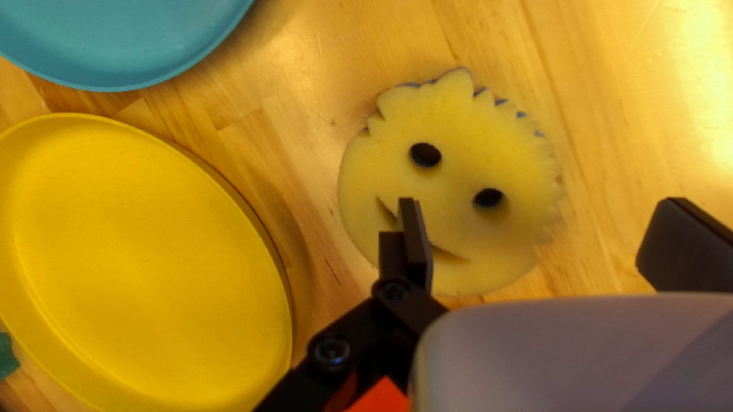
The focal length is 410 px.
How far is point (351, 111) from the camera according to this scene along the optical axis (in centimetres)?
21.7

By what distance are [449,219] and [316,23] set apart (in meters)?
0.118

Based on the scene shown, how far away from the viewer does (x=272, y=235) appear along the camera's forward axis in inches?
10.20

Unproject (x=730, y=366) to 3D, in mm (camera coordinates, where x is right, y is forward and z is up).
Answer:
(59, 66, -25)

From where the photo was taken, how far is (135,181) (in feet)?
0.869

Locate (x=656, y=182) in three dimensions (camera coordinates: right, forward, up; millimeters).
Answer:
(138, 194, 15)

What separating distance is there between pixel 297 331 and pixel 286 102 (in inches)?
6.13

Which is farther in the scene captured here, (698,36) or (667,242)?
(698,36)

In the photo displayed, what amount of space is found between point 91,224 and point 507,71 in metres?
0.287

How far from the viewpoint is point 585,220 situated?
0.684ft

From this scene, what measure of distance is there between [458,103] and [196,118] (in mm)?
156

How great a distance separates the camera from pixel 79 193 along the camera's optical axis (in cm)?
28.1

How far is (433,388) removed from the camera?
6.7 centimetres

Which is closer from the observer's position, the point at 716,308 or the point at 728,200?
the point at 716,308

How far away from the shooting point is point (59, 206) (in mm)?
290

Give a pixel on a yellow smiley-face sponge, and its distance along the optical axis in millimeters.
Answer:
(458,182), 182 millimeters

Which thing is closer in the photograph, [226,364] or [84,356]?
[226,364]

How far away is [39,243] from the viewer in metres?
0.308
